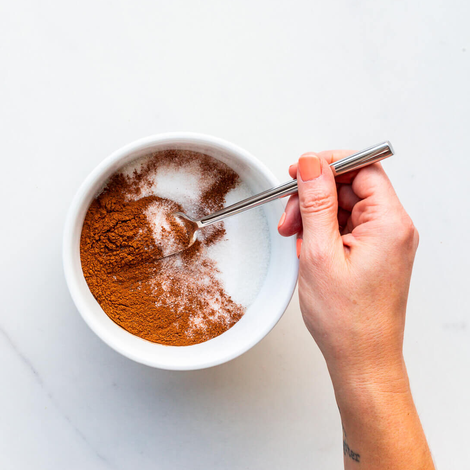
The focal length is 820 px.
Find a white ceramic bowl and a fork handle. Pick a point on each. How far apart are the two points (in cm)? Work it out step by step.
White ceramic bowl: pixel (253, 314), depth ≈ 53.2 cm
Fork handle: pixel (294, 187), depth ≈ 50.3 cm
Gap across the image ≈ 8.8 cm
Depth gap = 53.2 − 50.3 = 2.9 cm
Straight-line distance = √(gap across the image² + depth gap²) = √(8.8² + 2.9²) = 9.3 cm
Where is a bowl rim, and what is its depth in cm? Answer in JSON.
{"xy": [81, 296], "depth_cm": 50.2}
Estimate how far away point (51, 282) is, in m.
0.565
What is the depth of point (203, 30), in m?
0.584
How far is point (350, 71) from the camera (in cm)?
59.5
